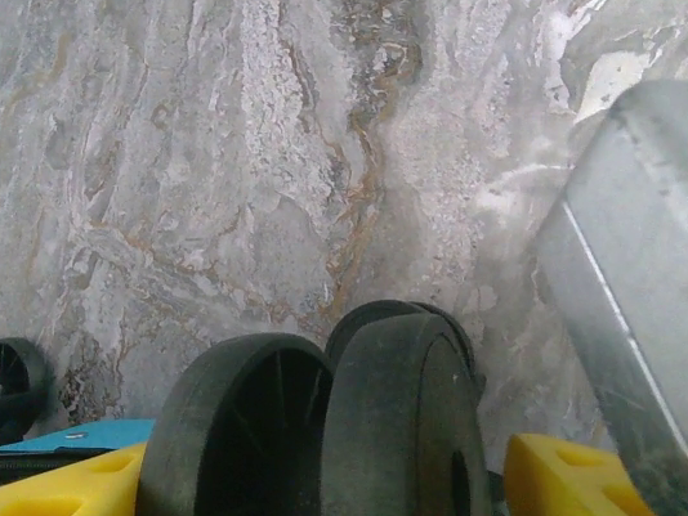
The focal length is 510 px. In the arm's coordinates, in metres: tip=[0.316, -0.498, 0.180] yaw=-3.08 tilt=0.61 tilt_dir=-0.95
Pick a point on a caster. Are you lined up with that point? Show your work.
Caster: pixel (397, 454)
Where the gripper would land, going straight down: (453, 369)
Offset right in the picture ≈ 0.018 m (as if seen from straight overhead; perspective puts the point's pixel left of the landing spot)
Offset up in the picture ≈ 0.011 m (as if seen from straight overhead; perspective puts the point's pixel below the landing spot)
Picture right, in the arm's axes = (cos(yaw), sin(yaw)) = (cos(-3.08), sin(-3.08)) = (-0.998, -0.062)
Picture up, in the arm's axes = (-sin(yaw), cos(yaw)) = (0.062, -0.998)
Move = offset right × picture right + offset up × picture up = 0.018 × (-0.998, -0.062) + 0.011 × (0.062, -0.998) = (-0.017, -0.012) m
New position = tip + move = (0.316, -0.498) + (-0.017, -0.012) = (0.299, -0.510) m
Length of the move = √((-0.017)² + (-0.012)²) = 0.021 m
Lined up (within 0.02 m)? 0.021 ≥ 0.02, so no
